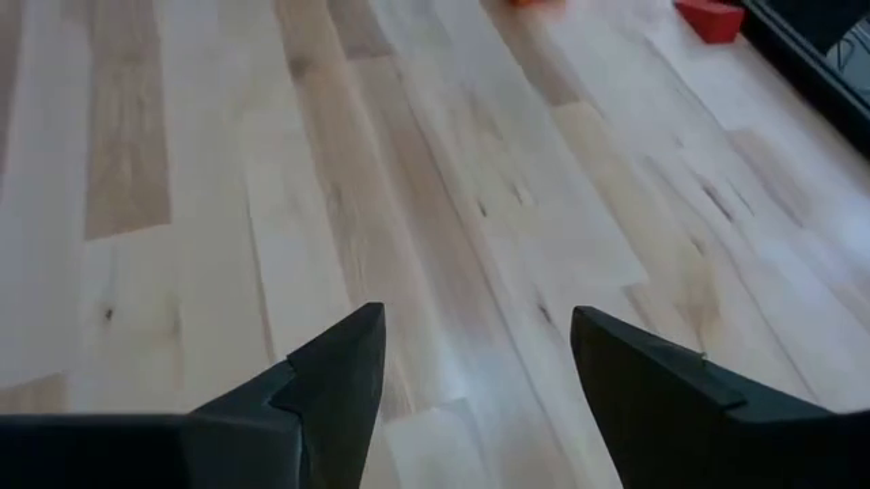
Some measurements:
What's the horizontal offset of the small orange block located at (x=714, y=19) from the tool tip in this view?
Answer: 22.8 centimetres right, approximately.
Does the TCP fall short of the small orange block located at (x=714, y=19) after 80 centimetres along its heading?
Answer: No
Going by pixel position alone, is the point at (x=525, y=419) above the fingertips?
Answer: No.
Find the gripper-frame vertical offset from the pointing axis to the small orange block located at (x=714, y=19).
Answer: Move 10.6 centimetres up.
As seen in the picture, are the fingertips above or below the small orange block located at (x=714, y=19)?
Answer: The fingertips appear below the small orange block located at (x=714, y=19) in the picture.
